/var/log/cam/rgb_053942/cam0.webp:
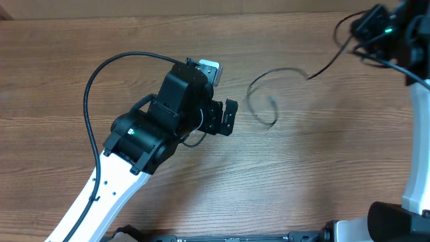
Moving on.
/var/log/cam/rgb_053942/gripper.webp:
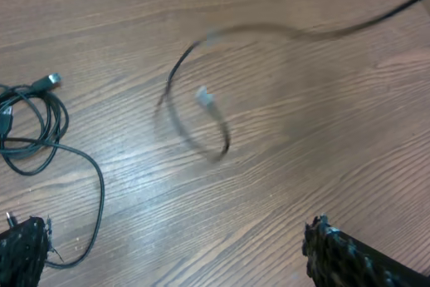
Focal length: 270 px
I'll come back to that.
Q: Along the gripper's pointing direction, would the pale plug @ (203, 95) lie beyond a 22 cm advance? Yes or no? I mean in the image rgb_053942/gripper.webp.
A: yes
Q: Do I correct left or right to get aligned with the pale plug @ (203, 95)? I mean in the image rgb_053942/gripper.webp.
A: right
